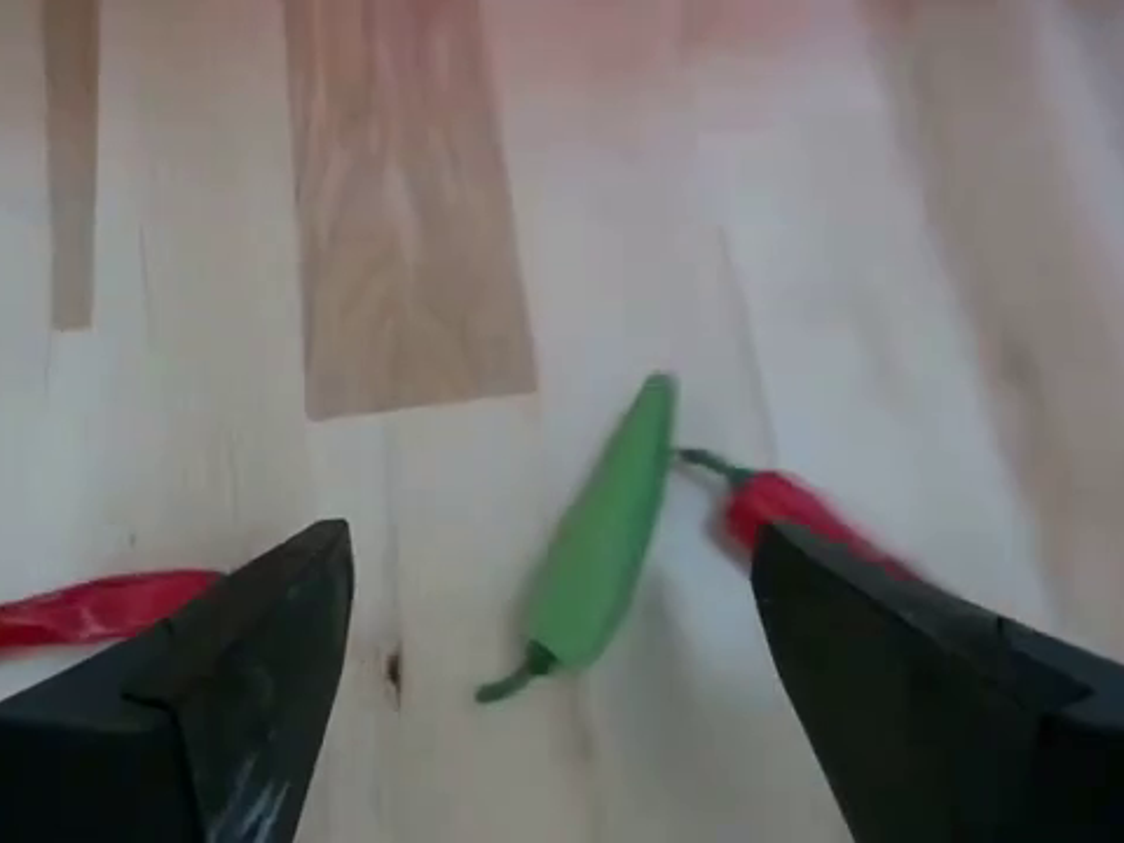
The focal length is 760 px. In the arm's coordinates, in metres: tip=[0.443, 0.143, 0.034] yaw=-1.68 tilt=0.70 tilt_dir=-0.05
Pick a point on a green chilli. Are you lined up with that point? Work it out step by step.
Green chilli: at (602, 551)
Spot straight below the gripper: (550, 578)
Offset right in the picture ≈ 0.010 m
Offset up in the picture ≈ 0.005 m
Picture right, in the arm's axes = (cos(yaw), sin(yaw)) = (cos(-1.68), sin(-1.68)) = (-0.109, -0.994)
Picture up, in the arm's axes = (-sin(yaw), cos(yaw)) = (0.994, -0.109)
Move = offset right · picture right + offset up · picture up = 0.010 · (-0.109, -0.994) + 0.005 · (0.994, -0.109) = (0.004, -0.010) m
Target = tip + move = (0.443, 0.143) + (0.004, -0.010) = (0.447, 0.133) m
Length of the move = √(0.004² + (-0.010)²) = 0.011 m
Lined up (within 0.02 m)? 0.011 < 0.02, so yes
